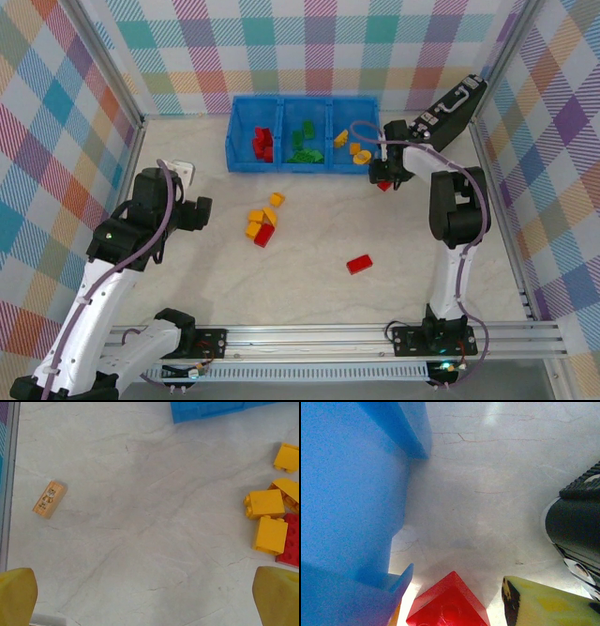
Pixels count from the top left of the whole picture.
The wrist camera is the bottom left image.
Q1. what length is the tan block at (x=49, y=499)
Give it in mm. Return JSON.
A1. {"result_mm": 62}

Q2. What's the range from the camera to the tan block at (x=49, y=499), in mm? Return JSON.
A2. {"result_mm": 413}

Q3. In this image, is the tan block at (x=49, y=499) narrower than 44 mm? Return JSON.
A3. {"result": true}

